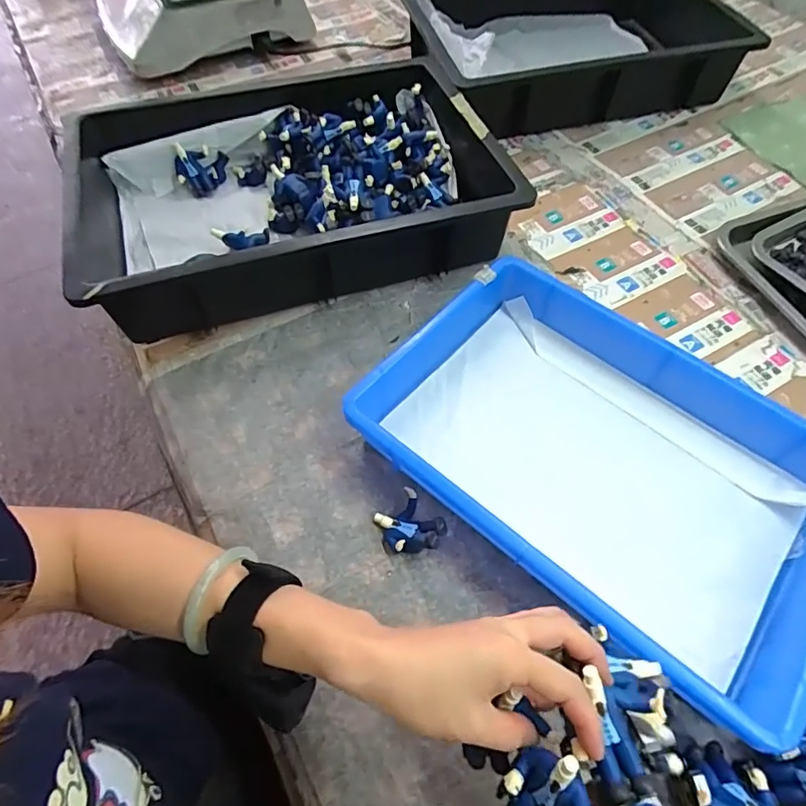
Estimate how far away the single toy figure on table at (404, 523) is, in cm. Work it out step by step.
Edges: (405, 487), (446, 534)
True size ≈ 5.0 cm
Size in pixels = √((446 - 405)² + (534 - 487)²) = 62 px
Focal length ≈ 500 px
Distance = focal length × true size / size in pixels = 500 × 5.0 / 62 = 40.3 cm
